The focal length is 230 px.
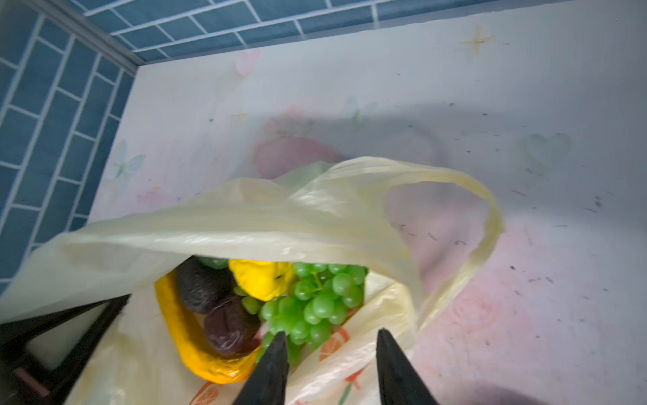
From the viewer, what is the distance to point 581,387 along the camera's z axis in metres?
0.177

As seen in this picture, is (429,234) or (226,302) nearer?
(429,234)

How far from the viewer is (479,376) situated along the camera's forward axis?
0.200 m

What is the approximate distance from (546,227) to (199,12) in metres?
0.562

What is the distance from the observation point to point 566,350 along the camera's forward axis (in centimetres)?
18.4

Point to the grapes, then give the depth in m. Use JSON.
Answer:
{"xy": [315, 301], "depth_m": 0.208}

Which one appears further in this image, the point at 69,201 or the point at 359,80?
the point at 69,201

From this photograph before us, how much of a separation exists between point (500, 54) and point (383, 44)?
0.135 meters

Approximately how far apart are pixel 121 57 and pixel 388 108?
2.029 feet

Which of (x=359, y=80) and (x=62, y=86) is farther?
(x=62, y=86)

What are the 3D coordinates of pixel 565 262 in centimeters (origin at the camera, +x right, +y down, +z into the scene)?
(20.5, 4.0, 19.6)

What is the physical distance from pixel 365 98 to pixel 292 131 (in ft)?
0.356

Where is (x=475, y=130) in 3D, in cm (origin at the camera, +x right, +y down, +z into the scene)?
(15.6, -8.1, 24.2)

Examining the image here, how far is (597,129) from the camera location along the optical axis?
207 mm

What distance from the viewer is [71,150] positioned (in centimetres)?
47.0

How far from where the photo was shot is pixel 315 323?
21.0cm

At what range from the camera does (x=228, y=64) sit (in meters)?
0.404

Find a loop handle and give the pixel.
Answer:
(492,224)

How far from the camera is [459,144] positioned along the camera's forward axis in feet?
0.803
